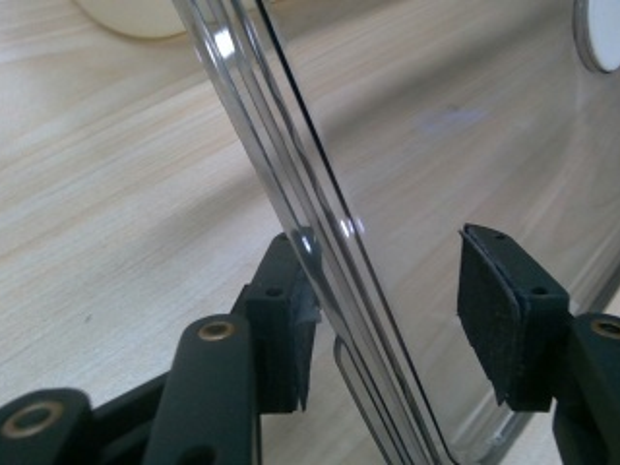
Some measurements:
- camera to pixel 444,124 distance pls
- Close to 20.1 centimetres.
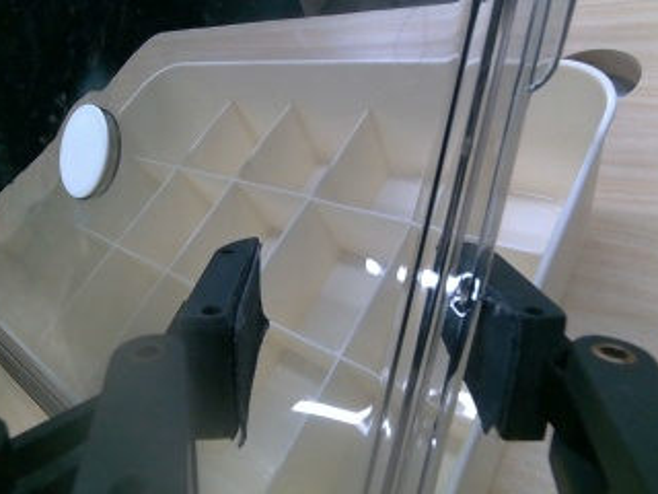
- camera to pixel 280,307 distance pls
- Close to 22.3 centimetres.
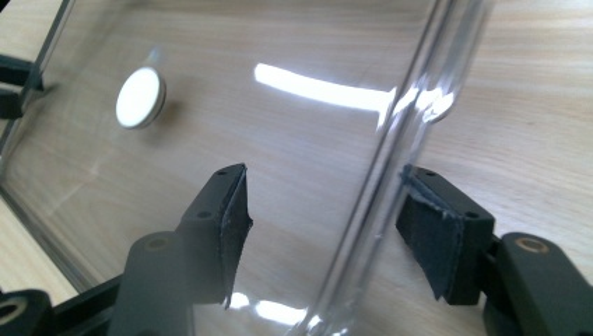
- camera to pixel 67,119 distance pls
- Close to 24.1 centimetres.
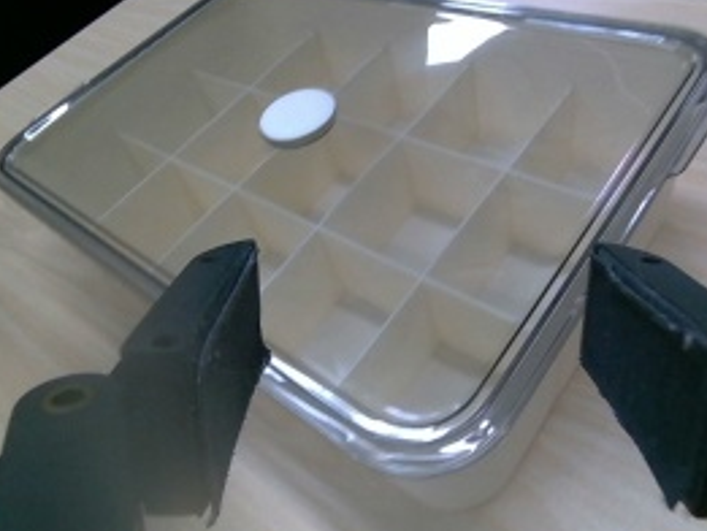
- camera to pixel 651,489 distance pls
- Close to 20.5 centimetres.
